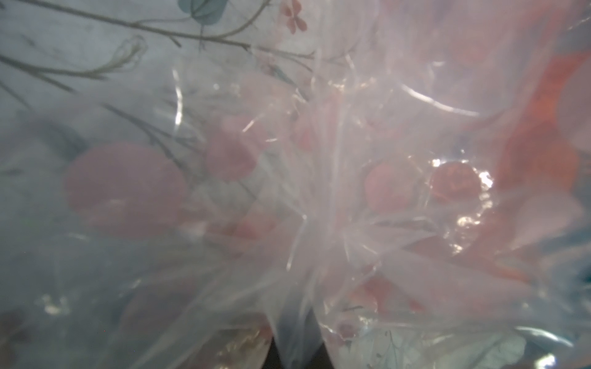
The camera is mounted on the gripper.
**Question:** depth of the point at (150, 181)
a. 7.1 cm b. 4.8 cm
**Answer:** a

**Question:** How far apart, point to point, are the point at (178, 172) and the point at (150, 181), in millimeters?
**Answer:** 9 mm

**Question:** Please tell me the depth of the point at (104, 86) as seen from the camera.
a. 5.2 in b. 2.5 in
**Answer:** b

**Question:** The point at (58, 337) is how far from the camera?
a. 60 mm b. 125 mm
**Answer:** a

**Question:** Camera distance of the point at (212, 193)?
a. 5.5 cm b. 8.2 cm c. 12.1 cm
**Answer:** b

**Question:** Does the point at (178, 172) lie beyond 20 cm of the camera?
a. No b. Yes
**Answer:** a

